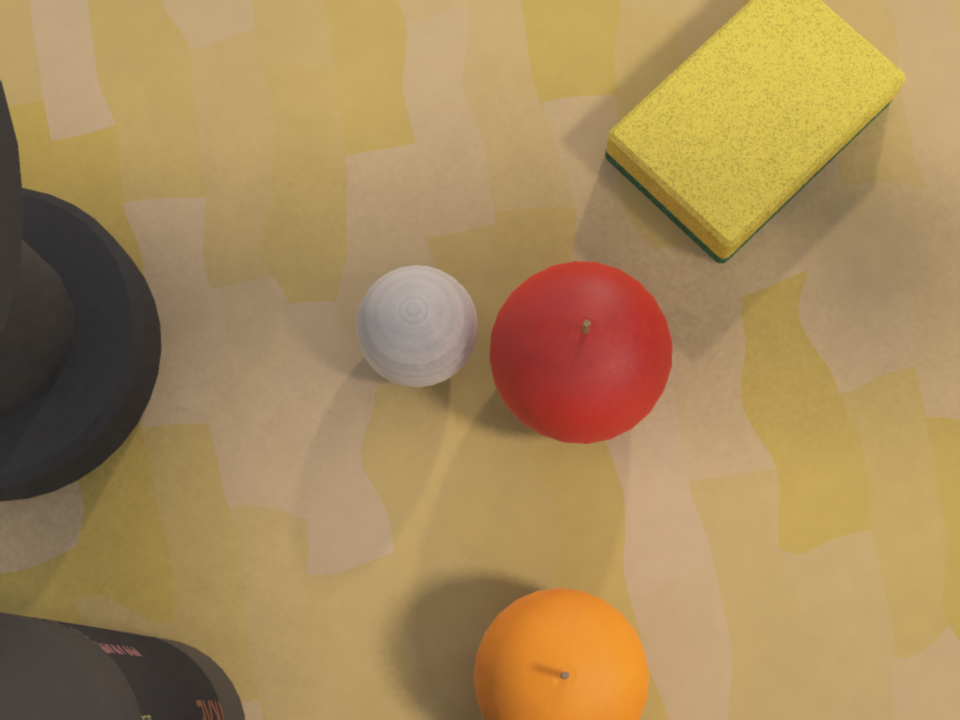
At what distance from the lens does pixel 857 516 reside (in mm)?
530

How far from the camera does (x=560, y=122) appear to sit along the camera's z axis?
22.54 inches

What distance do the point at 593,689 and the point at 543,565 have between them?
7.6cm

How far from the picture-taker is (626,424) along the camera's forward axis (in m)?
0.50

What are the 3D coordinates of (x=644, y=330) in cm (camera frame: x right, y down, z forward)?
(6.0, -1.1, 48.9)

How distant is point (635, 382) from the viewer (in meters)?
0.49

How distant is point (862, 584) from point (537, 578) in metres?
0.13

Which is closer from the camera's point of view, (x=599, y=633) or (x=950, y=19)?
(x=599, y=633)

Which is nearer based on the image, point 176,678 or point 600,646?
point 176,678

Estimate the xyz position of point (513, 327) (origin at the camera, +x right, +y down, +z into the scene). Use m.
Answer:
(0.012, -0.012, 0.495)

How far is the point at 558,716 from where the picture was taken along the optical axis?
1.507 ft

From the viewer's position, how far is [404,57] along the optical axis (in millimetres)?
581

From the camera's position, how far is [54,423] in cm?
50.9

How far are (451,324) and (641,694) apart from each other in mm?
152

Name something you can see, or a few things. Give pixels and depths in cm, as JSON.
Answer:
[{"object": "ball", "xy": [417, 326], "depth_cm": 50.3}]

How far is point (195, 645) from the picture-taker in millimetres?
522

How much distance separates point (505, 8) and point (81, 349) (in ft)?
0.76
